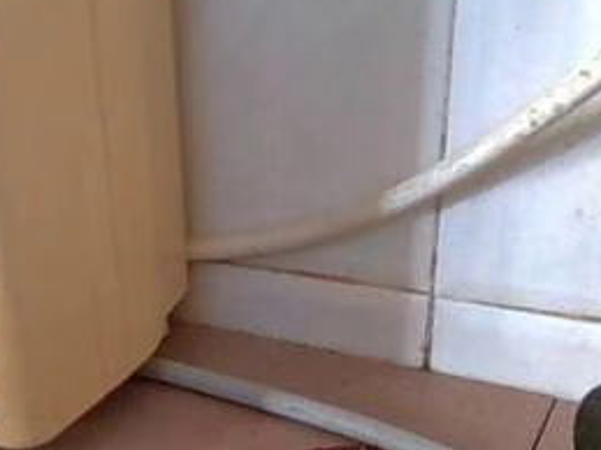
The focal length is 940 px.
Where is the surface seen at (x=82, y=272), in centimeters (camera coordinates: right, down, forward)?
(-8.0, 1.7, 33.1)

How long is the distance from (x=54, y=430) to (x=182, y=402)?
3.14 inches

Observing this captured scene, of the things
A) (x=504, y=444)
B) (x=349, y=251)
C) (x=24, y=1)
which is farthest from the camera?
(x=349, y=251)

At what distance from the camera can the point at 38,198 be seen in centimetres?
30.3

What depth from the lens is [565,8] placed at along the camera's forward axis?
14.25 inches

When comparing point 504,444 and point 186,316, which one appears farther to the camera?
point 186,316

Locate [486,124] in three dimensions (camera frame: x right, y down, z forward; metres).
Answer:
(0.072, -0.039, 0.385)

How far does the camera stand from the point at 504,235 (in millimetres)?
394

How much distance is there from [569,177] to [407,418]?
0.12 meters

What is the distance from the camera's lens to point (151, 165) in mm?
378

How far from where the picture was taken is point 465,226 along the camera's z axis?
400mm

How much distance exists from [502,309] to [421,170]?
68 mm

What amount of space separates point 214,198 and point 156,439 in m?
0.13

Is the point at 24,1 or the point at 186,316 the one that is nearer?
the point at 24,1

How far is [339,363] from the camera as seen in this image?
430 millimetres

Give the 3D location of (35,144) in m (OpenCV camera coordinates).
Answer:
(-0.087, -0.026, 0.299)

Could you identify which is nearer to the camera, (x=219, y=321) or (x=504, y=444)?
(x=504, y=444)

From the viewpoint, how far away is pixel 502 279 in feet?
1.31

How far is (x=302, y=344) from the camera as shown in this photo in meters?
0.45

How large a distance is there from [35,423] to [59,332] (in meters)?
0.03

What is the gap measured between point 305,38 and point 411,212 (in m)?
0.09

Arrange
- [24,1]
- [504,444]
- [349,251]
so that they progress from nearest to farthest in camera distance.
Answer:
1. [24,1]
2. [504,444]
3. [349,251]

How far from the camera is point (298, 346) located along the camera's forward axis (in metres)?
0.45
